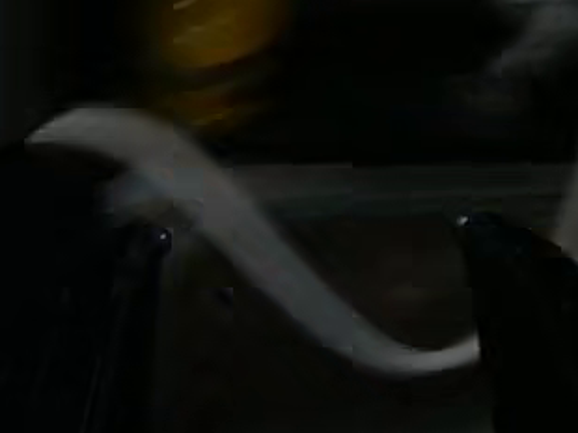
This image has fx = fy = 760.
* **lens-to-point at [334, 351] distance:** 0.455 m
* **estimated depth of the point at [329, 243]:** 0.442 m
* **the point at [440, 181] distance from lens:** 0.466 m
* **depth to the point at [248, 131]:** 0.444 m
